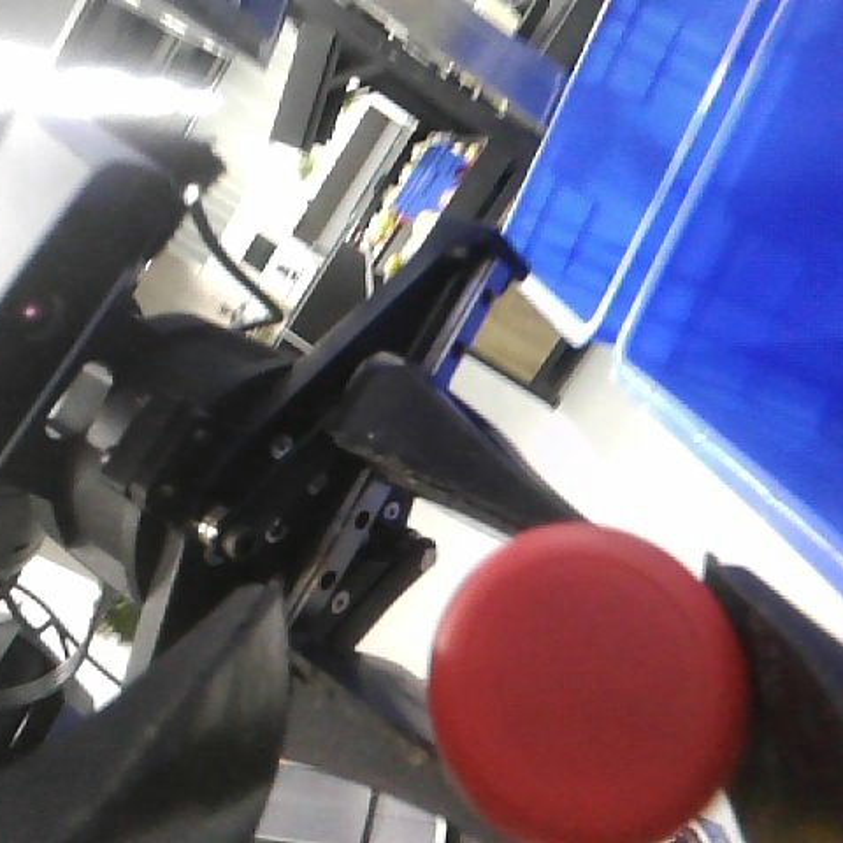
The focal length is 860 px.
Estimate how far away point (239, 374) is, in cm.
19.2
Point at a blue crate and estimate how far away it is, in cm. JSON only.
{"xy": [836, 350], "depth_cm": 52.2}
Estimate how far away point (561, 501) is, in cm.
16.3
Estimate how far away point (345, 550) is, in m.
0.20
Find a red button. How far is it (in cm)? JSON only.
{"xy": [590, 685], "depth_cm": 10.0}
